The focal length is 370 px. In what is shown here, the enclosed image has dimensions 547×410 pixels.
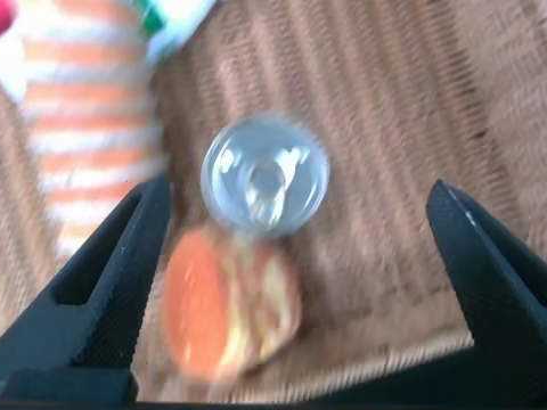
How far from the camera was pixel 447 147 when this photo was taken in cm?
24.8

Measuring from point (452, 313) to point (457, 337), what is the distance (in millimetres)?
33

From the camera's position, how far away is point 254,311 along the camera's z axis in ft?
0.539

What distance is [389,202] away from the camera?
9.62 inches

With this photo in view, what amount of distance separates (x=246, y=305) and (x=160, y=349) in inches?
3.69

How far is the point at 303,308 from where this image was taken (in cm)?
23.2

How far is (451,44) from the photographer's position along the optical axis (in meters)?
0.254

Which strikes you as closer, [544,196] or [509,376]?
[509,376]

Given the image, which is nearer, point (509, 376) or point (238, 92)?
point (509, 376)

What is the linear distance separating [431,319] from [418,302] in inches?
1.10

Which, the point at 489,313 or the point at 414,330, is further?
the point at 414,330

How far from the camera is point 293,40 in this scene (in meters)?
0.253

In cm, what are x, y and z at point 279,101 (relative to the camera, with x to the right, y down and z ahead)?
(0.4, -6.9, 24.8)

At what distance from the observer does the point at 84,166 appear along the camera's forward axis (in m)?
0.182

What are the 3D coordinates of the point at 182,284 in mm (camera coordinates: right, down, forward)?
(-47, 41, 192)

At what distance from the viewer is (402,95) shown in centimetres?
25.1

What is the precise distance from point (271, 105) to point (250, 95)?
0.016 metres

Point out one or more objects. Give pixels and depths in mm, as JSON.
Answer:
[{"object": "silver-topped can", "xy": [264, 172], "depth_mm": 194}, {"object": "burger", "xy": [228, 302], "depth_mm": 168}]
